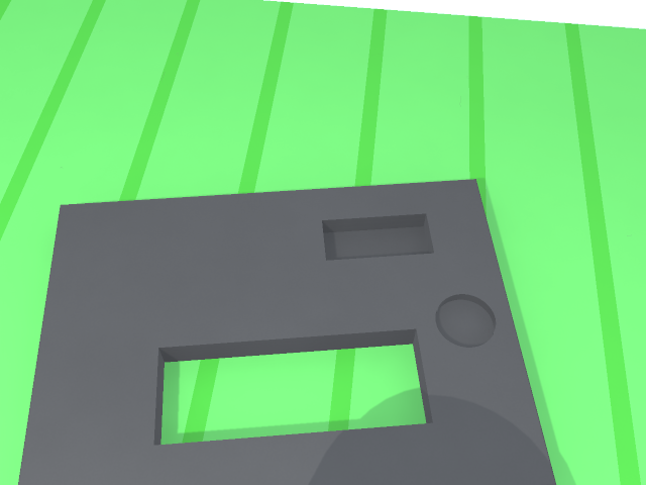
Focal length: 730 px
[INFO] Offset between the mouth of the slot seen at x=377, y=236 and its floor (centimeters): 1.0
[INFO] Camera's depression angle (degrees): 56
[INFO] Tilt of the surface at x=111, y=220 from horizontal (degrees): 0
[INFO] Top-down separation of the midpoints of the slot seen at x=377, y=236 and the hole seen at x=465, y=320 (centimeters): 5.4
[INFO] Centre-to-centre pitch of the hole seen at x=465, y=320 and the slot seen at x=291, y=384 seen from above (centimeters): 7.6
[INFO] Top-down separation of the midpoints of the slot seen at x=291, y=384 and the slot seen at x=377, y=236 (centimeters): 7.9
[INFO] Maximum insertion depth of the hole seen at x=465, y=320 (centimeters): 0.5
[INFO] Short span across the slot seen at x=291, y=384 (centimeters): 4.0
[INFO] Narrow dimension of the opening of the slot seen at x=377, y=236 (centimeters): 2.1
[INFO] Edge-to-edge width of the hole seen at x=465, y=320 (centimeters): 2.5
